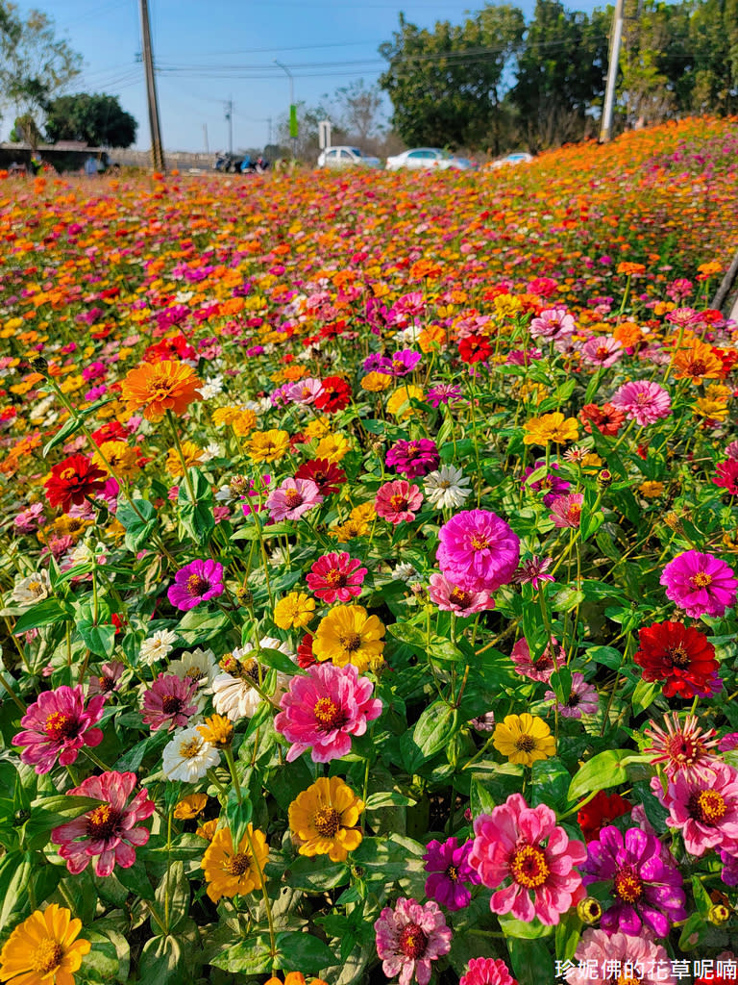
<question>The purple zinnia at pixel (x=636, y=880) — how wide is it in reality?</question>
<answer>70 millimeters</answer>
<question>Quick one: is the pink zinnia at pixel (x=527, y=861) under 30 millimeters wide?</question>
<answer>No</answer>
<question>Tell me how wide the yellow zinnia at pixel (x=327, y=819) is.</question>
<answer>50 millimeters</answer>
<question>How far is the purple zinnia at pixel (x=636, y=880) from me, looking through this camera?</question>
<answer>379 millimeters</answer>
